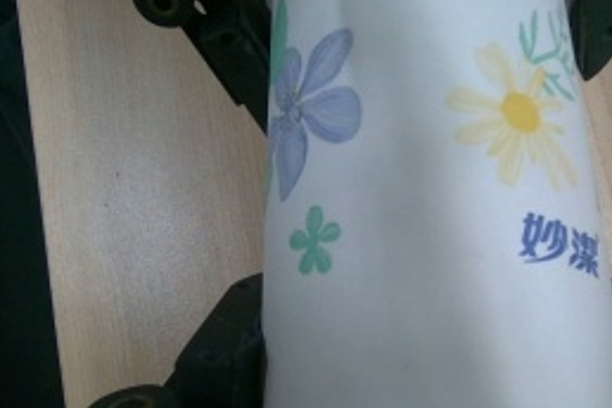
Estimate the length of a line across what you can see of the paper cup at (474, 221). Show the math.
Real span ≈ 4.7 cm
Edge pixels: (266, 221), (598, 221)
Apparent span = 598 - 266 = 332 px
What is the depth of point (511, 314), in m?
0.06
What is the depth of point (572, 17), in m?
0.11
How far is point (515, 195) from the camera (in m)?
0.06
